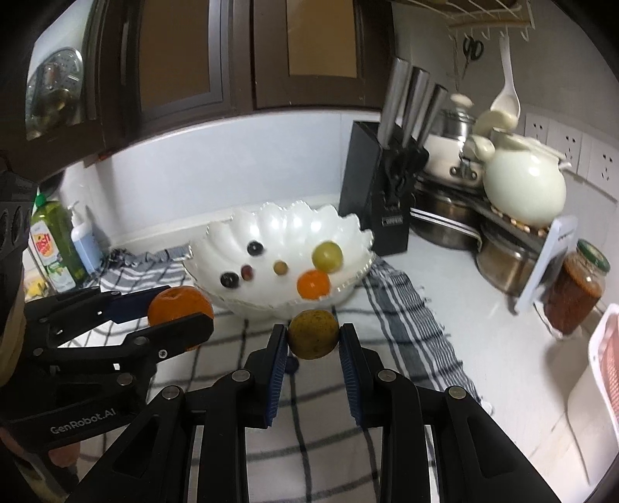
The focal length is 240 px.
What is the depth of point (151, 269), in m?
0.410
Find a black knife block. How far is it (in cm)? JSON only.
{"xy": [381, 193], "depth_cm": 36.2}
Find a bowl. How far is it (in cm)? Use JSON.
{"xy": [270, 224], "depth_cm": 45.3}
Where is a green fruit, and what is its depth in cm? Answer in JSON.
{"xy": [327, 255], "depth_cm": 34.8}
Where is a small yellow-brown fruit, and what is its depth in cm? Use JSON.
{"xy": [313, 333], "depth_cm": 11.2}
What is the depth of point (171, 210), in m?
0.446
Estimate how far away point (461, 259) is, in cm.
40.9
